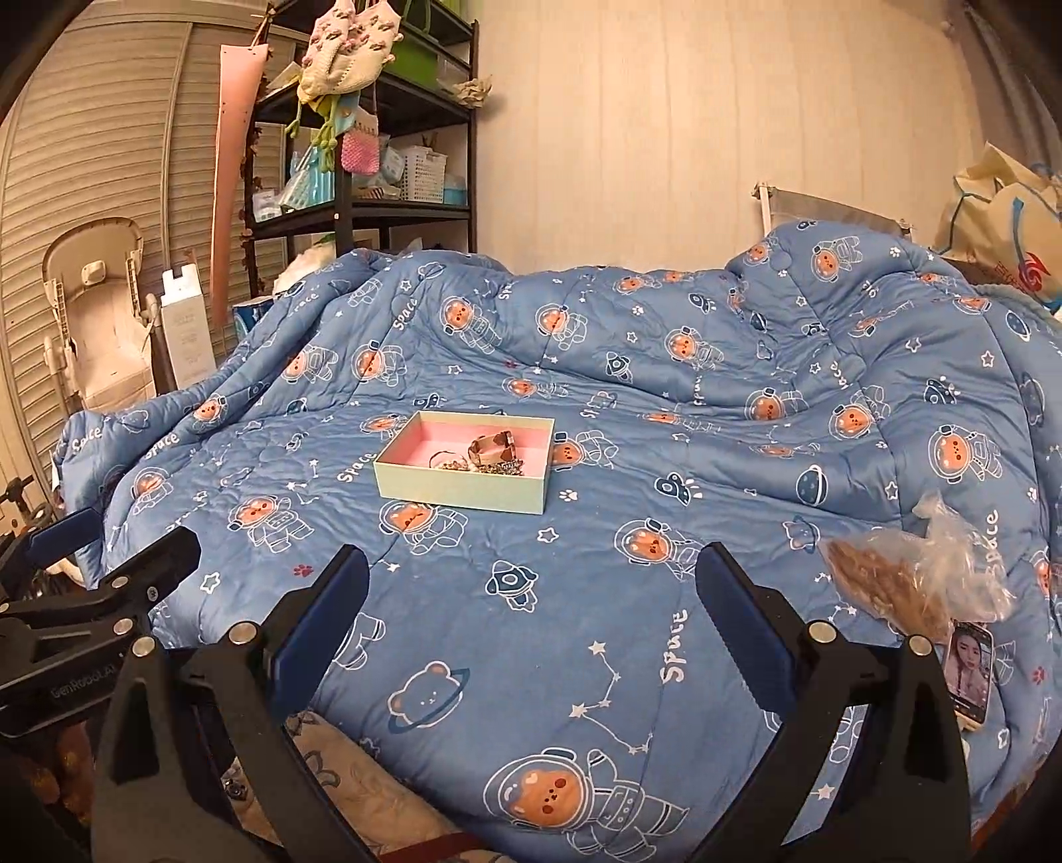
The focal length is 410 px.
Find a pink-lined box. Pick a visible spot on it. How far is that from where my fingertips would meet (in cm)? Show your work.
Where the fingertips would meet: at (533, 540), depth ≈ 12.9 cm
Pink-lined box: at (437, 435), depth ≈ 59.4 cm
Forward = object depth - fingertip depth = 59.4 - 12.9 = 46.5 cm
Right of the fingertips ≈ -13.9 cm
Down from the fingertips ≈ -2.5 cm
Total distance = √(forward² + right² + down²) = √(46.5² + (-13.9)² + (-2.5)²) = 48.6 cm
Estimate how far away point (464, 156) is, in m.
1.441
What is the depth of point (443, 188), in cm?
135.7
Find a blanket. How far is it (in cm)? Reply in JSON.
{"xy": [539, 672], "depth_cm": 26.4}
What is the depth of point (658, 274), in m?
0.898
